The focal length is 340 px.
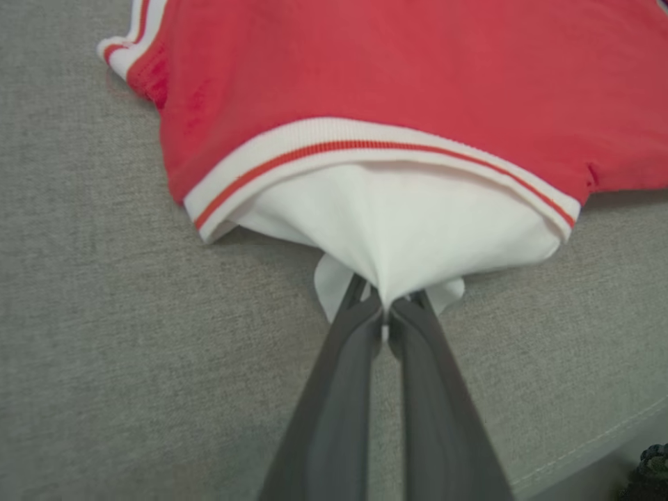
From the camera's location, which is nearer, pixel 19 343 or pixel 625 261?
pixel 19 343

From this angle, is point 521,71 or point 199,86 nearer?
point 199,86

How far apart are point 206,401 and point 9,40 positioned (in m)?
0.157

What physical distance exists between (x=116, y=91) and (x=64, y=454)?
0.123 m

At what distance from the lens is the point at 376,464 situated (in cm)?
12.1

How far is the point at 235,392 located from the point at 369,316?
0.206ft

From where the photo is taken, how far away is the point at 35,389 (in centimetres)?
10.6

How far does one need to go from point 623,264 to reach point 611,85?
0.384 feet

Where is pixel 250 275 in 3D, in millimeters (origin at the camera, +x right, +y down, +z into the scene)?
(-28, 9, 122)

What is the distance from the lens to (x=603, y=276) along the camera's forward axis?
0.501 feet

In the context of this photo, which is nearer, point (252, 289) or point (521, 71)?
point (252, 289)

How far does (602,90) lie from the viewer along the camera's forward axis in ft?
0.602

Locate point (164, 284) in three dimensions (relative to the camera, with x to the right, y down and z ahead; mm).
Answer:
(-55, 11, 118)

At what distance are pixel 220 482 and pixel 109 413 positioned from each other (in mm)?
40

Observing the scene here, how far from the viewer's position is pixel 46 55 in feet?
0.443

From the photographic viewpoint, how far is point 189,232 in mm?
123

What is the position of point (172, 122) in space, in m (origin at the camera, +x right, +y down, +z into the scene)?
(-0.056, -0.045, 0.125)

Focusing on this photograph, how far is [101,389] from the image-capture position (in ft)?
0.357

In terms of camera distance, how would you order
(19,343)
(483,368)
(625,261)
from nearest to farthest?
(19,343) < (483,368) < (625,261)

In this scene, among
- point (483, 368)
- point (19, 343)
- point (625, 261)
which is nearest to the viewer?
point (19, 343)

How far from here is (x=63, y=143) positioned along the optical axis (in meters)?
0.125

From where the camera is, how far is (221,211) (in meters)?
0.109
